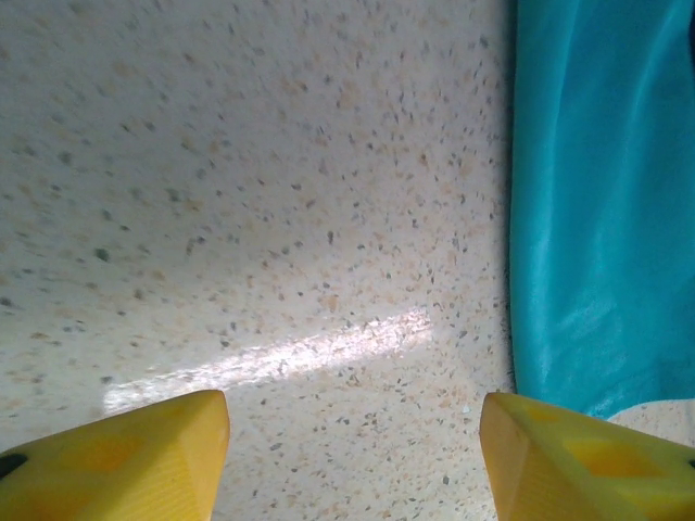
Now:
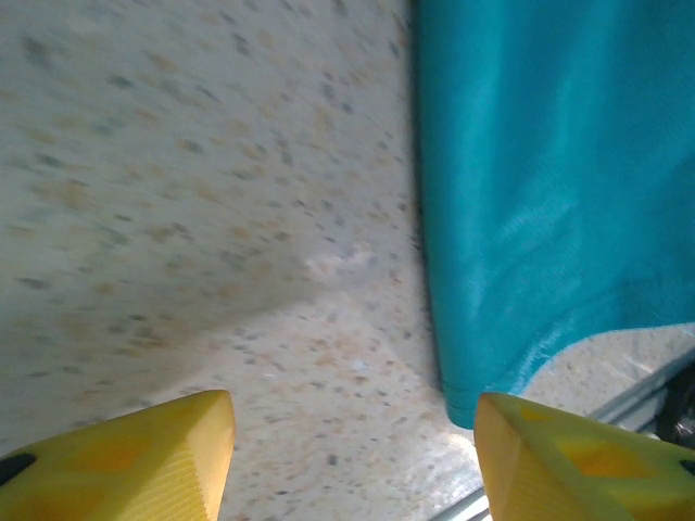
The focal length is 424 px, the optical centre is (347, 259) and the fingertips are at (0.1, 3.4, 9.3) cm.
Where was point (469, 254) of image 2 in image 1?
[539, 337]
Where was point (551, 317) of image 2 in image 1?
[603, 387]
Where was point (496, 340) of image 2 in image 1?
[561, 401]
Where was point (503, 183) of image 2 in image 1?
[560, 291]
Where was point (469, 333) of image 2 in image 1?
[540, 394]
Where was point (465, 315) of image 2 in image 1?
[537, 380]
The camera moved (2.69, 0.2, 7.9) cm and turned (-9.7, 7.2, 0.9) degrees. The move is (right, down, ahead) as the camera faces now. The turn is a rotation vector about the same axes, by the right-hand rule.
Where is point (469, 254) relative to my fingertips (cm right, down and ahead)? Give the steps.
Same point in image 1: (539, 337)
Lens distortion: small
With the camera's turn undone = (539, 337) rotated by (9.7, -7.2, -0.9) degrees = (476, 260)
Disparity in x = 476 - 469 = 7 px, too small to triangulate
Estimated depth ≈ 12.9 cm
Right of the camera = (x - centre x) * depth / focal length = (469 - 347) * 12.9 / 424 = 3.7 cm
Down from the camera = (y - centre y) * depth / focal length = (254 - 259) * 12.9 / 424 = -0.2 cm
Offset = (right, down, depth) - fingertips = (3.7, -0.2, 12.9) - (0.1, 3.4, 9.3) = (3.6, -3.6, 3.6) cm
Between the fingers? no
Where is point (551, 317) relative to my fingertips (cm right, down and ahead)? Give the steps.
Same point in image 1: (603, 387)
Lens distortion: small, but the parallax is too slight for a reliable depth
Estimated depth ≈ 17.1 cm
Right of the camera = (x - centre x) * depth / focal length = (551 - 347) * 17.1 / 424 = 8.2 cm
Down from the camera = (y - centre y) * depth / focal length = (317 - 259) * 17.1 / 424 = 2.3 cm
Offset = (right, down, depth) - fingertips = (8.2, 2.3, 17.1) - (0.1, 3.4, 9.3) = (8.1, -1.1, 7.8) cm
Between the fingers? no
